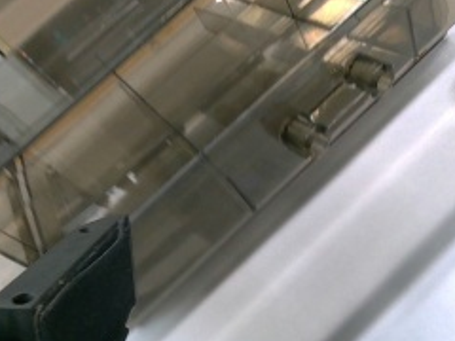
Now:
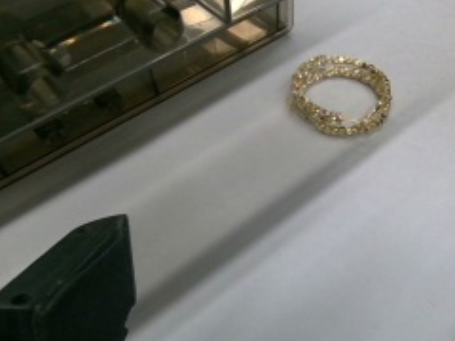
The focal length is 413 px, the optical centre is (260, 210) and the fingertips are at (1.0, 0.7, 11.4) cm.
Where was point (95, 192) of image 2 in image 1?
[314, 214]
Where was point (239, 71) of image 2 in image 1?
[407, 85]
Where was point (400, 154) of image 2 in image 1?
out of view
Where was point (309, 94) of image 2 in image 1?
out of view
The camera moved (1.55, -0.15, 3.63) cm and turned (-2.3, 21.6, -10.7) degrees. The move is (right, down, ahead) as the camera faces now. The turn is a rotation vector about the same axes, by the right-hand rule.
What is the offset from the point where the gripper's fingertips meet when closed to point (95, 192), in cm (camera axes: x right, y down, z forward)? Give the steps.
In image 1: (314, 214)
Lens distortion: small
Without the rotation = (314, 214) rotated by (2.3, -21.6, 10.7) degrees = (157, 193)
Disparity in x = 157 - 95 = 62 px
Pixels from centre = 157 - 260 = -103 px
Depth = (focal length * move right - pixels from centre * move ahead) / disparity = (413 * 1.55 - (-103) * 3.63) / 62 = (640.15 - (-373.89)) / 62 = 1014.04 / 62 = 16.4 cm
Right of the camera = (x - centre x) * depth / focal length = (95 - 260) * 16.4 / 413 = -6.6 cm
Down from the camera = (y - centre y) * depth / focal length = (192 - 210) * 16.4 / 413 = -0.7 cm
Offset = (right, down, depth) - fingertips = (-6.6, -0.7, 16.4) - (1.0, 0.7, 11.4) = (-7.6, -1.4, 5.0) cm
Between the fingers? no
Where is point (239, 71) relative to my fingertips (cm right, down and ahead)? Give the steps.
In image 1: (407, 85)
Lens distortion: small
Without the rotation = (407, 85) rotated by (2.3, -21.6, 10.7) degrees = (268, 90)
Disparity in x = 268 - 239 = 29 px
Pixels from centre = 268 - 260 = 8 px
Depth = (focal length * move right - pixels from centre * move ahead) / disparity = (413 * 1.55 - 8 * 3.63) / 29 = (640.15 - 29.04) / 29 = 611.11 / 29 = 21.1 cm
Right of the camera = (x - centre x) * depth / focal length = (239 - 260) * 21.1 / 413 = -1.1 cm
Down from the camera = (y - centre y) * depth / focal length = (71 - 210) * 21.1 / 413 = -7.1 cm
Offset = (right, down, depth) - fingertips = (-1.1, -7.1, 21.1) - (1.0, 0.7, 11.4) = (-2.1, -7.8, 9.7) cm
Between the fingers? no
